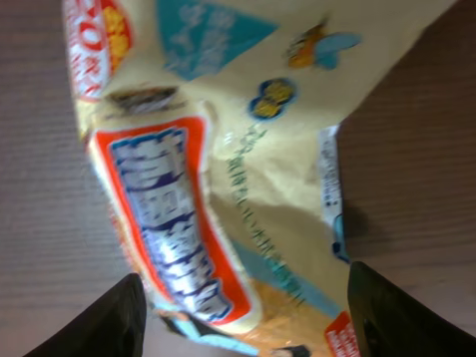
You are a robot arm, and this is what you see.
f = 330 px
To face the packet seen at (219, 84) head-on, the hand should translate 0 in left and 2 in up.
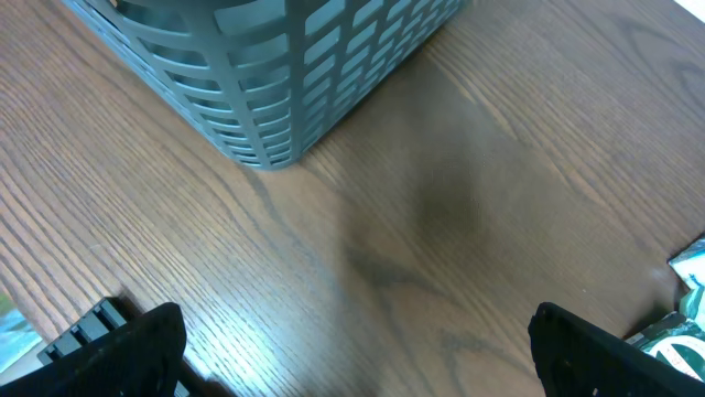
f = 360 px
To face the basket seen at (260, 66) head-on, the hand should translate 2 in left and 2 in up.
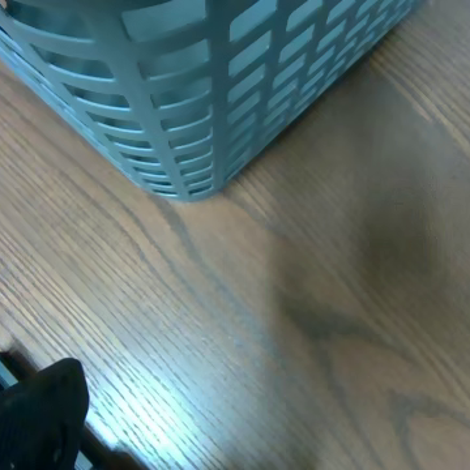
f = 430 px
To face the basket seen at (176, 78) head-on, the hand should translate 2 in left and 2 in up.
